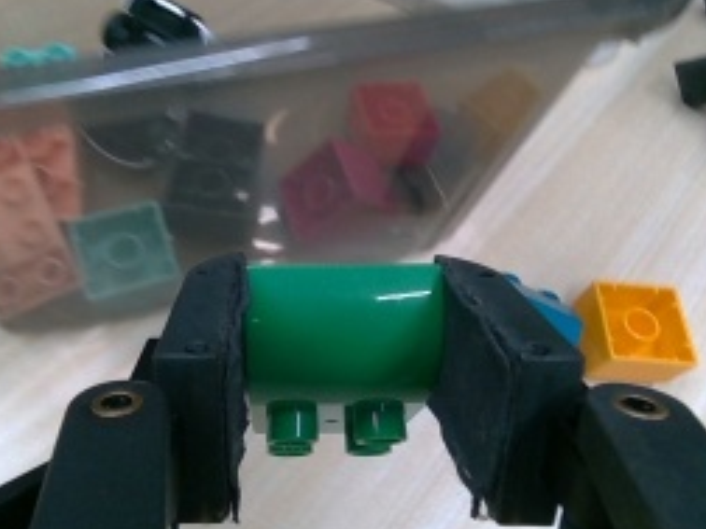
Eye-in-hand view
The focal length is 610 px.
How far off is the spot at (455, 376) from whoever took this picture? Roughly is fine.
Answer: ~0.09 m
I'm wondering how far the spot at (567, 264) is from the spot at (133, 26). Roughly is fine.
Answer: ~0.20 m
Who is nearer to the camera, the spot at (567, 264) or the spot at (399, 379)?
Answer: the spot at (399, 379)
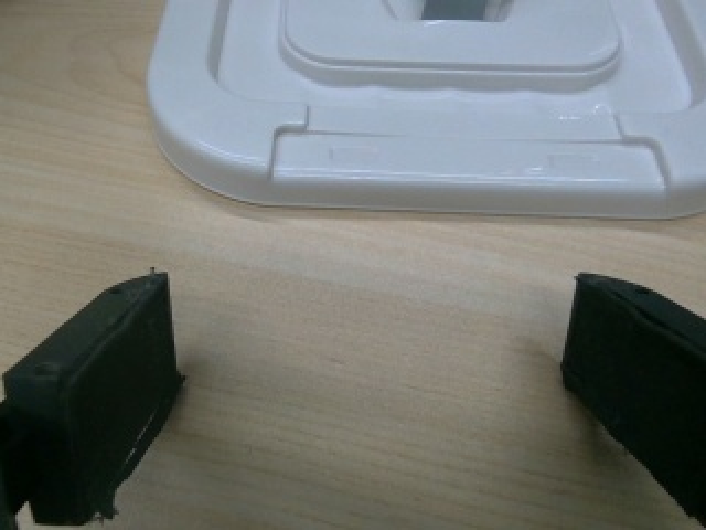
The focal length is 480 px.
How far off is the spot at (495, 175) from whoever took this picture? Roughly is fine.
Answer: ~0.11 m
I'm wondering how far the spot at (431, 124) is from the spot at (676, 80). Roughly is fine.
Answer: ~0.07 m
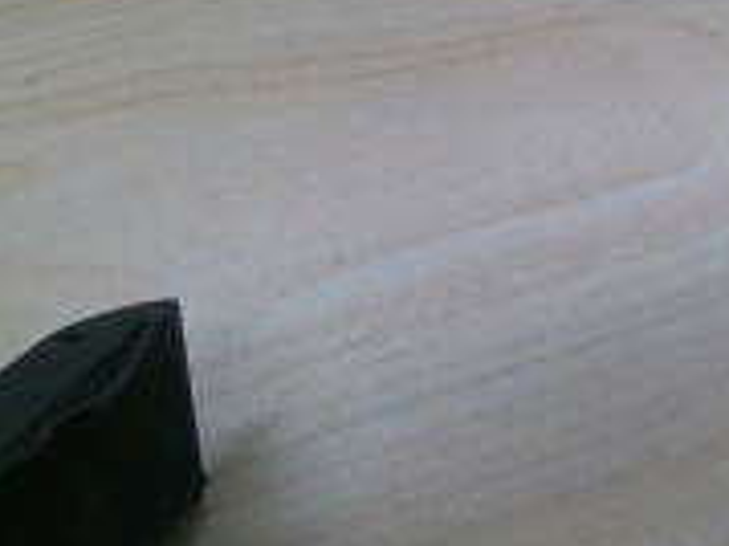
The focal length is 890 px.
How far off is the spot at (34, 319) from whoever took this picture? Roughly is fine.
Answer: ~0.12 m
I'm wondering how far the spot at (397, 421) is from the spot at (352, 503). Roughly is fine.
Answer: ~0.01 m
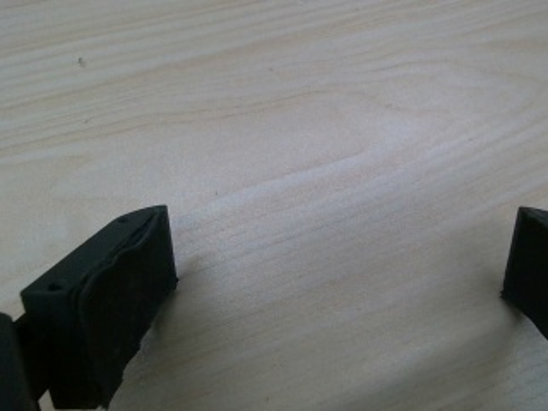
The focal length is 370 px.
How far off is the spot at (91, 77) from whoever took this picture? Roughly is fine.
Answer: ~0.14 m
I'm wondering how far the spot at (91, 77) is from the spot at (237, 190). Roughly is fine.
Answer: ~0.07 m
